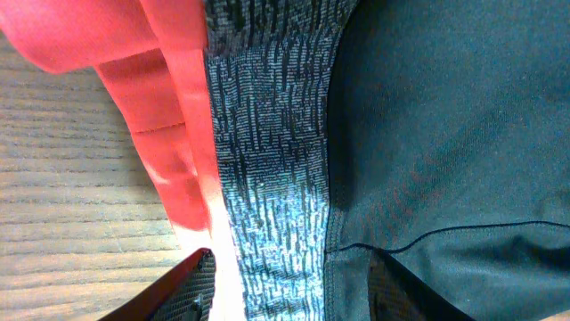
[request] Which is at a greater distance from the camera, point (x=106, y=302) or point (x=14, y=125)? Tell me briefly.
[reply] Farther: point (x=106, y=302)
[request] Which is at a greater distance from the camera, point (x=264, y=92) or point (x=128, y=263)? Tell me briefly.
[reply] Farther: point (x=128, y=263)
[request] How far is point (x=92, y=227) from me, looking through this camera? Report lengths in inches. Answer in a sentence.
[reply] The camera is 4.1 inches from point (x=92, y=227).
[request] Tell me the distance from the camera to point (x=27, y=117). Report lengths in inches. Tell me briefly.
[reply] Somewhere near 3.4 inches.
[request] Distance from point (x=128, y=263) to point (x=264, y=92)? Report lengths in inches. Tell me briefly.
[reply] 3.4 inches
[request] Give me the depth of point (x=18, y=200). Report lengths in inches. Answer in a sentence.
[reply] Point (x=18, y=200) sits about 3.8 inches away.
